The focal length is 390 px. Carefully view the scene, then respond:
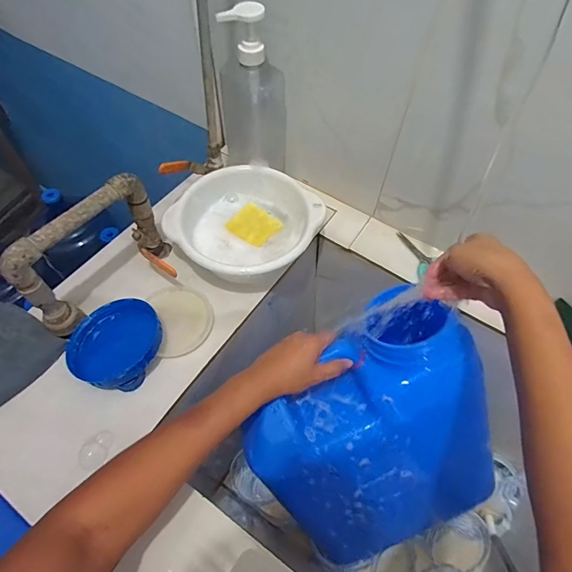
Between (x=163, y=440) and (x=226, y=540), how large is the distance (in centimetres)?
17.6

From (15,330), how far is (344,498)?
50.9 centimetres

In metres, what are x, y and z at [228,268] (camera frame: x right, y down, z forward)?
(-0.080, -0.024, 0.543)

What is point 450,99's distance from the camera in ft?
1.55

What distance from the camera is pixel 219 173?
0.63m

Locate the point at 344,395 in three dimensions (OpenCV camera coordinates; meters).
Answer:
(0.078, 0.145, 0.520)

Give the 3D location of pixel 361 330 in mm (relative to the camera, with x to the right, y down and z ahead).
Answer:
(96, 57, 498)

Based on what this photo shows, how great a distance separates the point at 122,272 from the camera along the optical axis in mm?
623

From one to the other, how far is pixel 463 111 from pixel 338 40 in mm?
217

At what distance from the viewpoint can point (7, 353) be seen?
1.737 ft

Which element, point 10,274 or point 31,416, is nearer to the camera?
point 10,274

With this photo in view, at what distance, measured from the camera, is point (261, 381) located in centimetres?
43.7

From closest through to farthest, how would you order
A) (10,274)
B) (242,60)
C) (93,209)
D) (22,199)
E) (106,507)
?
(106,507)
(10,274)
(93,209)
(242,60)
(22,199)

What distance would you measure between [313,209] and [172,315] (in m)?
0.26

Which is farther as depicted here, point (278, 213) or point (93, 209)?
point (278, 213)

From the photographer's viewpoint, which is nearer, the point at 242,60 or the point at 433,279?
the point at 433,279

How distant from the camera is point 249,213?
63.3 centimetres

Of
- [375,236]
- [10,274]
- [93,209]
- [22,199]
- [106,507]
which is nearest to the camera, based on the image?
[106,507]

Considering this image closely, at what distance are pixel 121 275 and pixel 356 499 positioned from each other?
48.0 cm

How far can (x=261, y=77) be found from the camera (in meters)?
0.56

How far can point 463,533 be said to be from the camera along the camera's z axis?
0.80 m

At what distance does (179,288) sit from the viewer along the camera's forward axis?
596 mm

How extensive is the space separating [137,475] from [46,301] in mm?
266
